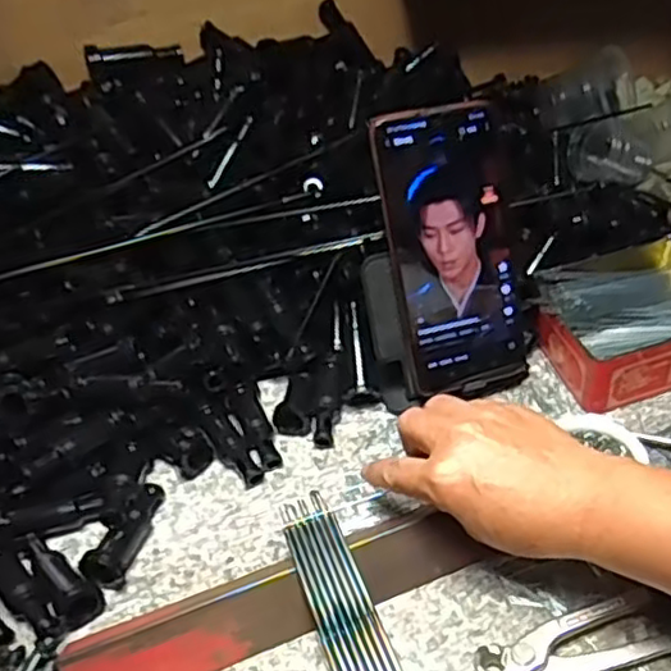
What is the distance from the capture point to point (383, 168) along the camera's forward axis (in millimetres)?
481

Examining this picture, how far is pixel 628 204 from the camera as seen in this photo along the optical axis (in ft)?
2.225

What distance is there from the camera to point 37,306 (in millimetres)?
591

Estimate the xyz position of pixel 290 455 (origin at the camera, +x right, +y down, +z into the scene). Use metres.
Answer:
(-0.027, 0.079, 0.520)

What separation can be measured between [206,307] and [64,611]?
214 millimetres

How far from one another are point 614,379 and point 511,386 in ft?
0.250

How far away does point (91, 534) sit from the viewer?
495 mm

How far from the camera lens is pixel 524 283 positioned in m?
0.526

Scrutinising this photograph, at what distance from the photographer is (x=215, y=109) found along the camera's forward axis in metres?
0.651

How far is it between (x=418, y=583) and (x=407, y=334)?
0.161 m

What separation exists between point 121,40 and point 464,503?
460 mm

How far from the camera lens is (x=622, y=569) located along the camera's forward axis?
34.6 cm

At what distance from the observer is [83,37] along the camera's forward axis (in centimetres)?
66.3

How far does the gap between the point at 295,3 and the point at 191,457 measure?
0.380 metres

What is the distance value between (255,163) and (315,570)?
30.7cm

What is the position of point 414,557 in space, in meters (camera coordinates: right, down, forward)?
(0.044, 0.125, 0.430)

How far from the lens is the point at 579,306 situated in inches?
20.95

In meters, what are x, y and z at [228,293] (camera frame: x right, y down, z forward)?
(-0.065, -0.023, 0.552)
